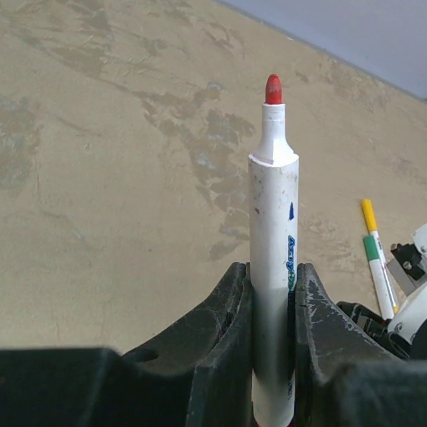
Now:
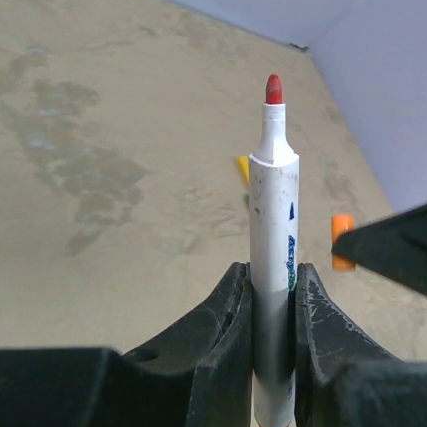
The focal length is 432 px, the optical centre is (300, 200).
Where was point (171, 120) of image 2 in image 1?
[309, 157]
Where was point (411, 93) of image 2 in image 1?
out of view
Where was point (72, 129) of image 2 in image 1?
[230, 154]
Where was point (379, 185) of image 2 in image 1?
out of view
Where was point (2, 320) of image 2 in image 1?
[154, 301]
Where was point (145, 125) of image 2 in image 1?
hidden
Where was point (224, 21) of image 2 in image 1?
[368, 73]
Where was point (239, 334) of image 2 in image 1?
on the gripper
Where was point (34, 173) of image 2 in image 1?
[196, 186]
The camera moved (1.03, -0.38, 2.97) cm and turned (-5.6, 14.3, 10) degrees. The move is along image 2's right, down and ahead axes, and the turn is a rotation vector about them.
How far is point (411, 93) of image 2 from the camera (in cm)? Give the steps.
In image 1: out of view, so can't triangulate
Estimated depth ≈ 78.7 cm
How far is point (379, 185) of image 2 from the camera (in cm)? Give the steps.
In image 1: out of view, so can't triangulate
Estimated depth ≈ 79.2 cm
